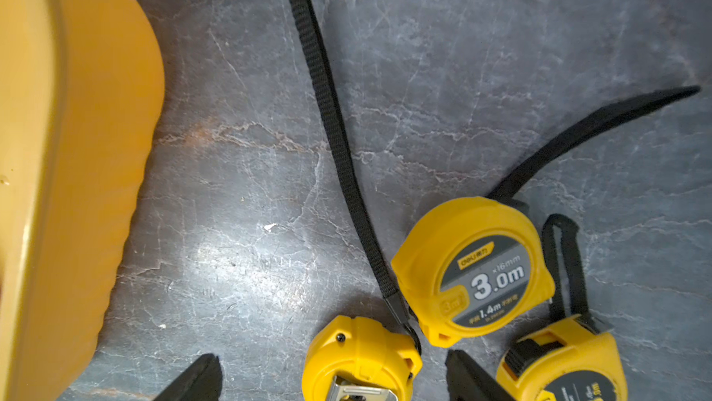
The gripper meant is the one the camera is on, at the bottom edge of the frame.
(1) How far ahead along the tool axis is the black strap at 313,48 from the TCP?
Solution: 7 cm.
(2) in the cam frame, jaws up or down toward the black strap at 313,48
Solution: Up.
